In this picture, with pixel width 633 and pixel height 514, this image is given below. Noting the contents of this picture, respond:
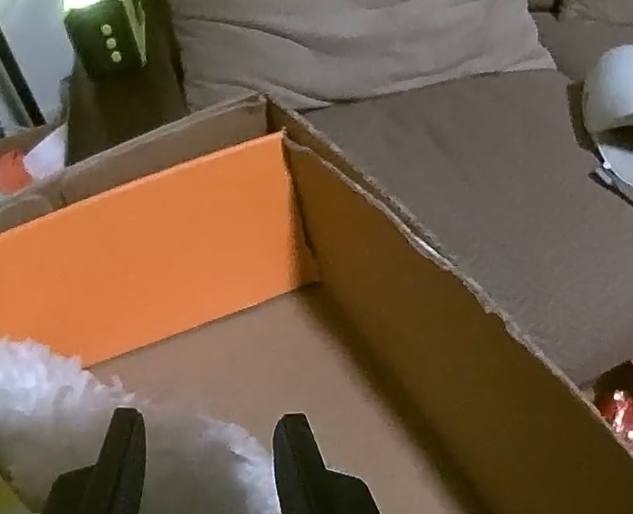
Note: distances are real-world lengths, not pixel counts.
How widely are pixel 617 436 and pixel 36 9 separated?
1.053 metres

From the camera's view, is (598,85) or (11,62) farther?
(11,62)

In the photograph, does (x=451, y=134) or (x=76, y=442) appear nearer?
(x=76, y=442)

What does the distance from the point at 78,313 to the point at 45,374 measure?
0.063 meters

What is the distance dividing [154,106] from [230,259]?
227 mm

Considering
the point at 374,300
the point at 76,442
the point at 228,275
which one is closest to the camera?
the point at 76,442

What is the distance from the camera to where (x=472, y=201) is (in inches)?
22.35

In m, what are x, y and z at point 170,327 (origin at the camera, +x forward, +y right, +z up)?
(0.299, -0.080, -0.039)

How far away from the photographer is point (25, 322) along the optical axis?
25.6cm

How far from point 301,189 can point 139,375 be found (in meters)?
0.131

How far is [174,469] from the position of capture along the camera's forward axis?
0.164m

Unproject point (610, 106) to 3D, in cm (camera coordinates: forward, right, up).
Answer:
(57.1, 34.8, 17.2)

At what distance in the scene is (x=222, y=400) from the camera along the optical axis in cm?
27.1

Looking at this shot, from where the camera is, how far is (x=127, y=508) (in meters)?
0.087

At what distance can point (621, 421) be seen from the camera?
0.623 metres

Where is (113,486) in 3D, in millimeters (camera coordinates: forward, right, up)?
(84, -33, -39)

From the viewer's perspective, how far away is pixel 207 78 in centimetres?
64.7

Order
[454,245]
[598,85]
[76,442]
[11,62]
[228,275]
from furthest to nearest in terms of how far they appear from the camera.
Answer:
[11,62] → [598,85] → [454,245] → [228,275] → [76,442]

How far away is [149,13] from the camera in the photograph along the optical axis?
0.648 metres

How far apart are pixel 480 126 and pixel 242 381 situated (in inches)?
19.64

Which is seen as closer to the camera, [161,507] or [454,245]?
[161,507]

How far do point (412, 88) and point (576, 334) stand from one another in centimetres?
38.7

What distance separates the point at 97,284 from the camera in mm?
267
